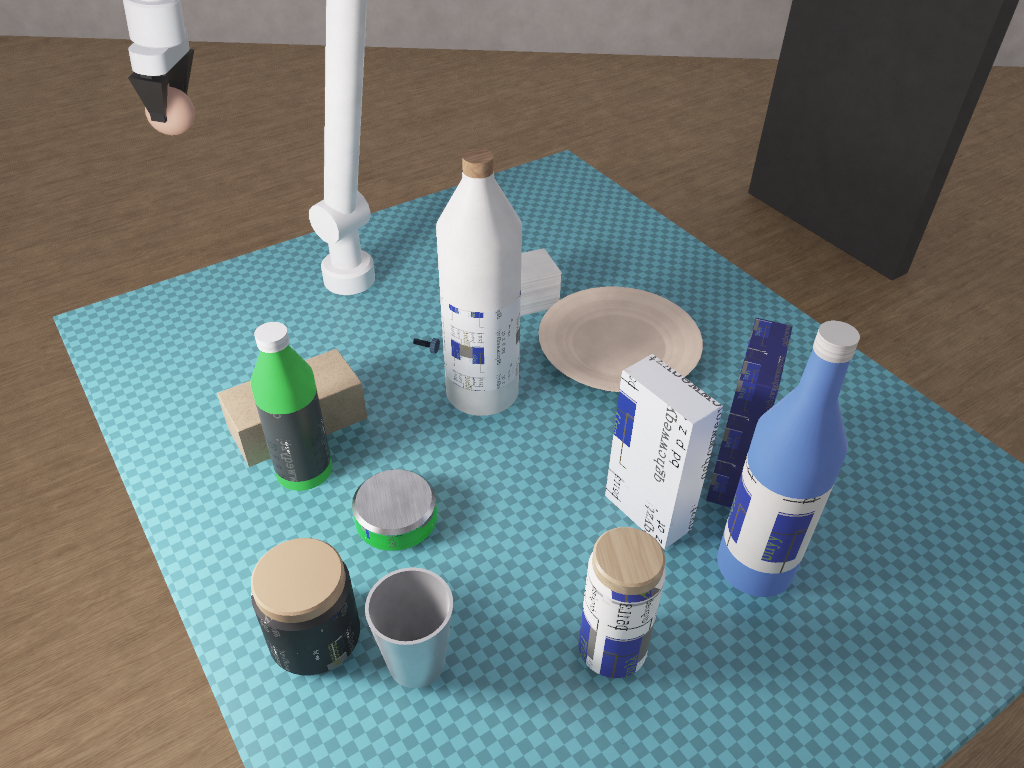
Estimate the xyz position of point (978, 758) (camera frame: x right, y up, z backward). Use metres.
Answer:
(0.750, -0.602, -1.351)

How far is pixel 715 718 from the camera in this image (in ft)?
2.380

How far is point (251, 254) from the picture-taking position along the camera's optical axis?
1.220 metres

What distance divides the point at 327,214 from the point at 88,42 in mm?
3014

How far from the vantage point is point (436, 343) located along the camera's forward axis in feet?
3.470

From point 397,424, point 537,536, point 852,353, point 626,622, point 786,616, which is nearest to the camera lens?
point 852,353

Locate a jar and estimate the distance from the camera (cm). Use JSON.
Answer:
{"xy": [305, 606], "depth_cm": 68.6}

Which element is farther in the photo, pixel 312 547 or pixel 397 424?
pixel 397 424

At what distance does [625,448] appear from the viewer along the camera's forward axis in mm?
829

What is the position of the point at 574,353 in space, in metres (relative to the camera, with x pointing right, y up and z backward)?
(0.079, 0.039, -1.062)

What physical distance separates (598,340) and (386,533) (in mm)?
403

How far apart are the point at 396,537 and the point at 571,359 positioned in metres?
0.341

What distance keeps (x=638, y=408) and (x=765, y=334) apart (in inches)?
6.08

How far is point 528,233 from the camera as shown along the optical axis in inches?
49.89

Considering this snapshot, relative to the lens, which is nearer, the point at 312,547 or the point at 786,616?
the point at 312,547

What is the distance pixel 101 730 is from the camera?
4.492 ft

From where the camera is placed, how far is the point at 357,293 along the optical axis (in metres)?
1.149

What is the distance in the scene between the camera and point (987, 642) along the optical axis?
781mm
